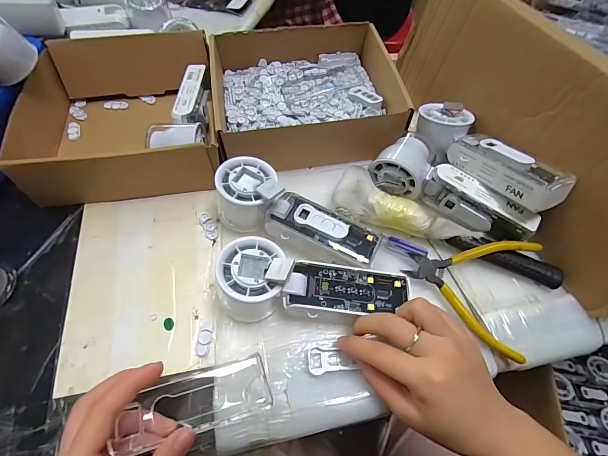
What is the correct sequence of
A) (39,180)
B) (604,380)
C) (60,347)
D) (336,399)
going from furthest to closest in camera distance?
(604,380), (39,180), (60,347), (336,399)

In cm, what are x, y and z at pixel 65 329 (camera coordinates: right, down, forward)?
(-21.3, 9.1, 30.7)

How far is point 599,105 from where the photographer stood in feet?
0.900

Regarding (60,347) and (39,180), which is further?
(39,180)

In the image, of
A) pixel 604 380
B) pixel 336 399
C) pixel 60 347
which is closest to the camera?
pixel 336 399

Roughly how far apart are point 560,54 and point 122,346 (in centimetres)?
45.2

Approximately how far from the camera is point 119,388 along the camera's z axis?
9.11 inches

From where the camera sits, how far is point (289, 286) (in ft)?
0.956

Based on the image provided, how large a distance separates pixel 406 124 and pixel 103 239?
345 mm

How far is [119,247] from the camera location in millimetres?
352

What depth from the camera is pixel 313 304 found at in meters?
0.284

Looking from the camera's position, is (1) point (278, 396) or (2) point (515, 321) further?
(2) point (515, 321)

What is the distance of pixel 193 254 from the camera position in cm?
34.6

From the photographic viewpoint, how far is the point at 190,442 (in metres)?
0.228

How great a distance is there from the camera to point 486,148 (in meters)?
0.334

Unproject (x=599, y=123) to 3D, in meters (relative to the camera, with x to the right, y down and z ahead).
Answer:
(0.238, -0.084, 0.277)

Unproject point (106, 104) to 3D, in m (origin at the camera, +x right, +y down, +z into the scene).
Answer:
(-0.265, -0.165, 0.460)

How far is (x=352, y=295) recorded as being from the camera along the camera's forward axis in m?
0.291

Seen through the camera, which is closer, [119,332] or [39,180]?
[119,332]

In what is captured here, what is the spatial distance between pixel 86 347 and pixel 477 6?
0.494 metres

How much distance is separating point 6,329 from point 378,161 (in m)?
0.382

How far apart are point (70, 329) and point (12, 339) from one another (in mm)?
48

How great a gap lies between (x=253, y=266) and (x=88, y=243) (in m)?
0.197
